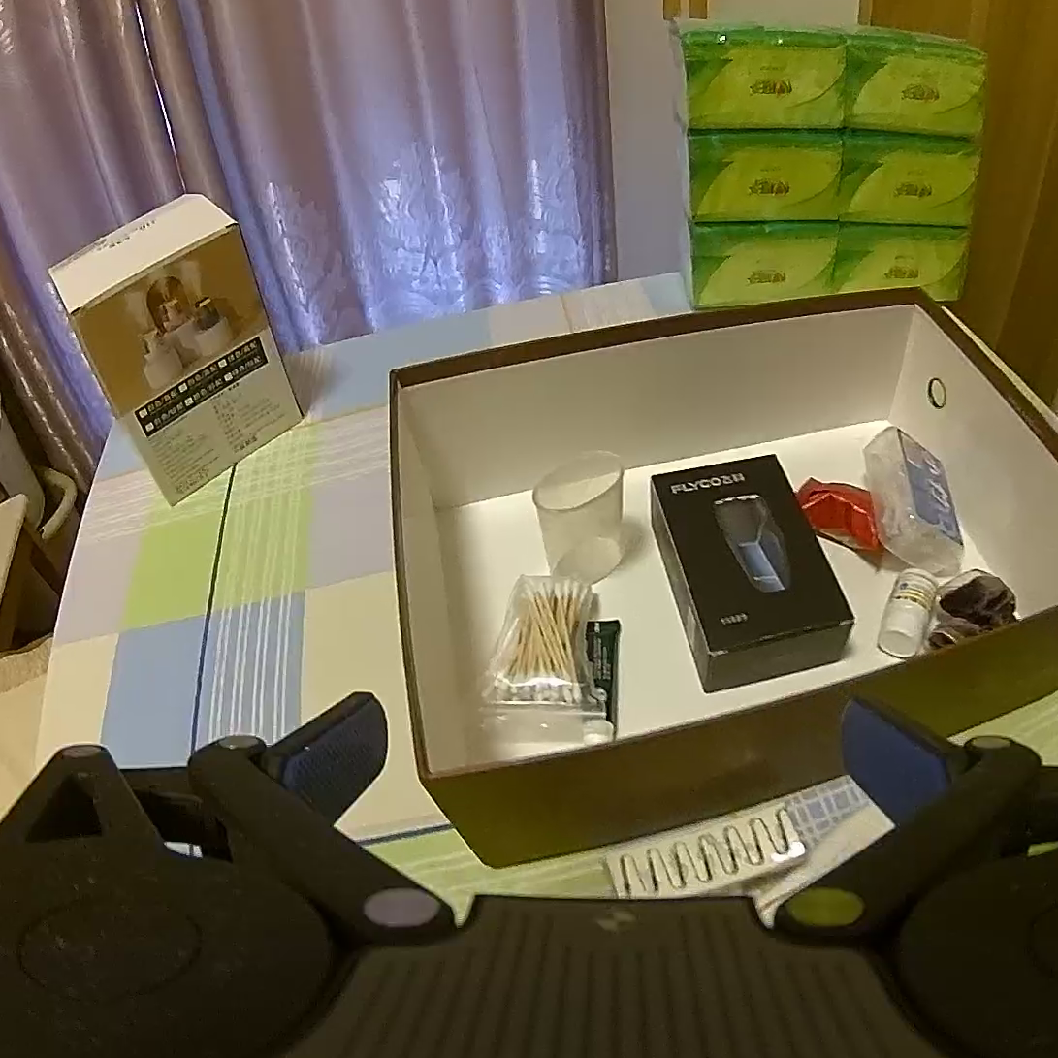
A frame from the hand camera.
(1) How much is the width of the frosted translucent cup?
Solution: 4.5 cm.
